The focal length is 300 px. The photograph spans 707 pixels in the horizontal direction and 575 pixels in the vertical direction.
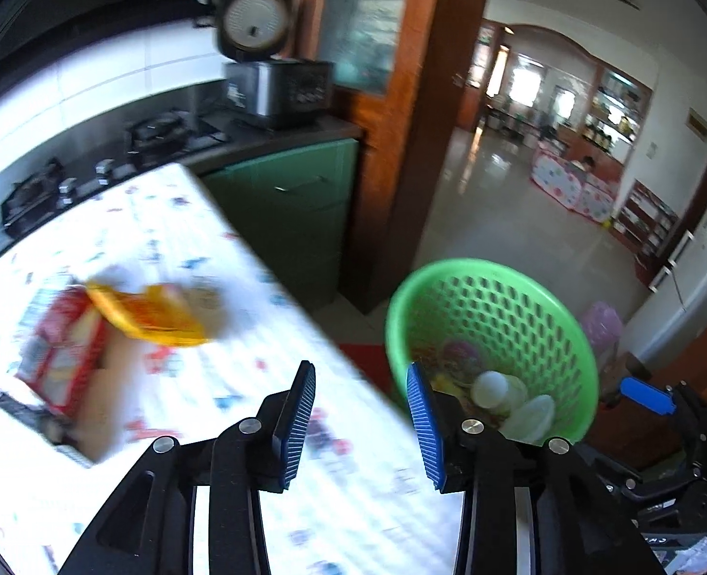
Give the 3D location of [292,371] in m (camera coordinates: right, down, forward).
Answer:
(-0.047, 0.064, 0.219)

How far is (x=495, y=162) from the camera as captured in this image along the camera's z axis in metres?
3.317

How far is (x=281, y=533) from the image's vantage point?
5.24 inches

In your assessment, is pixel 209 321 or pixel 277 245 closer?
pixel 209 321

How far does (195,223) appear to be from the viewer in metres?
0.340

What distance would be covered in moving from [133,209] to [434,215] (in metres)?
1.923

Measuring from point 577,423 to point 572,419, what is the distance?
0.017m

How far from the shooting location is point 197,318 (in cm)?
24.2

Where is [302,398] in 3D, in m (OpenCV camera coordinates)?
(-0.017, 0.036, 0.093)

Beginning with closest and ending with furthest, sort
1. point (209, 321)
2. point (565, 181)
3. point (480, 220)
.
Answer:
1. point (209, 321)
2. point (480, 220)
3. point (565, 181)

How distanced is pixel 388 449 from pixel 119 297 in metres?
0.235

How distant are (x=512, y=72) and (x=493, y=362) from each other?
18.155 feet

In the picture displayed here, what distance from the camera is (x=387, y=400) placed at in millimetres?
214

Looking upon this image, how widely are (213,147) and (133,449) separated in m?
0.647

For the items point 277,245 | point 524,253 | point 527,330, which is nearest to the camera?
point 527,330

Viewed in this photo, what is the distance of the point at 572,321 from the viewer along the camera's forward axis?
1.040 ft

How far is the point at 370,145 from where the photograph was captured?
32.65 inches

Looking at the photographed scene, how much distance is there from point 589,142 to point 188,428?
16.102 ft

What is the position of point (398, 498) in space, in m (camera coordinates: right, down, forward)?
(0.029, 0.139, 0.158)

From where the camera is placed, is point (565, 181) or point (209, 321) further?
point (565, 181)

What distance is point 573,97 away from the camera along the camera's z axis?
2.875 meters

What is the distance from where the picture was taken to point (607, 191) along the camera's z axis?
2.507 metres
